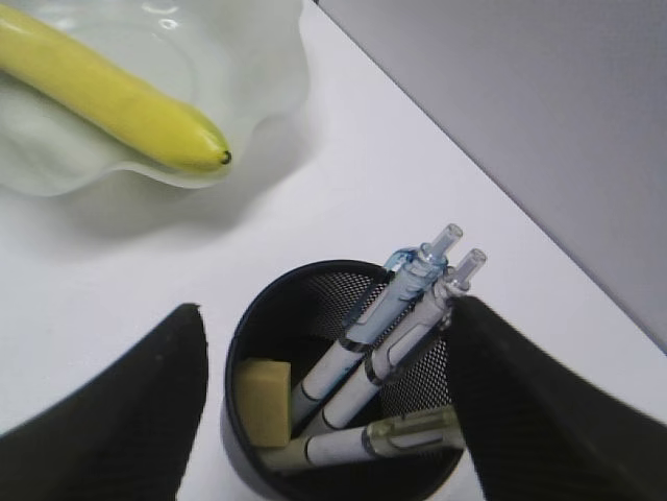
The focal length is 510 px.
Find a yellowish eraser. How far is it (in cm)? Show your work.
Position in the image: (263, 400)
Edges: (261, 359), (262, 448)
Apparent size = √((262 − 261)² + (448 − 359)²) = 89 px
Real size ≈ 3.2 cm
Depth = focal length × real size / apparent size = 510 × 3.2 / 89 = 18.3 cm
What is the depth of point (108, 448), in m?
0.069
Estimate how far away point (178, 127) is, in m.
0.236
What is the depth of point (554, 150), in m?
0.298
